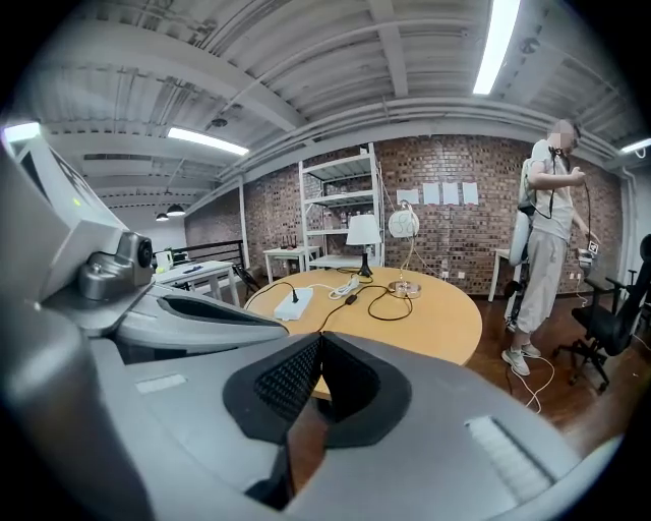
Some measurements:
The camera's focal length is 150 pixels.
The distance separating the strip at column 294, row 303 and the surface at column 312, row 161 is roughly 2.7 meters.
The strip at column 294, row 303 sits 0.6 meters from the camera.
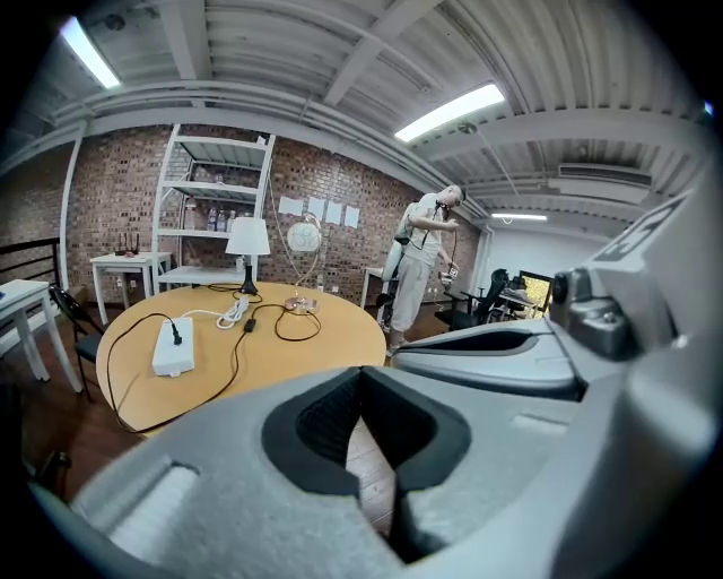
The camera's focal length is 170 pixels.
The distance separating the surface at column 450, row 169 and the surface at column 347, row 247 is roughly 2.7 meters.
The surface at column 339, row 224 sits 2.4 meters from the camera.
